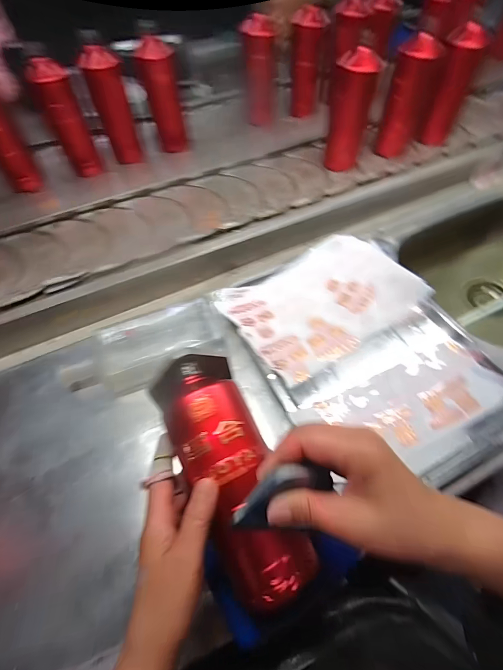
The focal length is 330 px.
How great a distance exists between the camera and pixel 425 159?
69.7 cm

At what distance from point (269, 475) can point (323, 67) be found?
0.903 meters

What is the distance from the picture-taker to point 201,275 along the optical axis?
0.594 m

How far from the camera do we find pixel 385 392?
1.420 feet

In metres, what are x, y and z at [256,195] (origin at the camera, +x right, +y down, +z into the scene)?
(0.010, -0.284, 0.663)

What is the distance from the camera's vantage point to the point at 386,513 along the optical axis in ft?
0.665

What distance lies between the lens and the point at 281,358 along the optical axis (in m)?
0.466

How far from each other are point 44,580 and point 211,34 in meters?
1.754

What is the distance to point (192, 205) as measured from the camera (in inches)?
24.82

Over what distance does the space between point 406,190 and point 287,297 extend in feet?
1.208

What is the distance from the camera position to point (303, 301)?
0.532 m

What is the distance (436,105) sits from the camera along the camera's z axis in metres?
0.648

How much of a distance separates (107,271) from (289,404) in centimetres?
37.6

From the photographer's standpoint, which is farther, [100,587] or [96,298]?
[96,298]

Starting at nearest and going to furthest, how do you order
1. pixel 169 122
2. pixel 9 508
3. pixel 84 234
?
pixel 9 508, pixel 84 234, pixel 169 122

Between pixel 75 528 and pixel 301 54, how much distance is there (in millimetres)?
969

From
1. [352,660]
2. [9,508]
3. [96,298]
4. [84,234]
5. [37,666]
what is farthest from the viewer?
[84,234]

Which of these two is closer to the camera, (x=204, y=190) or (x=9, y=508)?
(x=9, y=508)

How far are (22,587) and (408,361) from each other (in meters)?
0.524

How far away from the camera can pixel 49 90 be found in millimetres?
601

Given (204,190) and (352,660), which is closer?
(352,660)

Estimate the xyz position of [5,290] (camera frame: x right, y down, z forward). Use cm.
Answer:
(-40.5, -7.3, 53.8)

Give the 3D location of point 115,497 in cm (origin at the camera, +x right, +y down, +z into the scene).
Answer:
(-16.0, 19.2, 38.5)
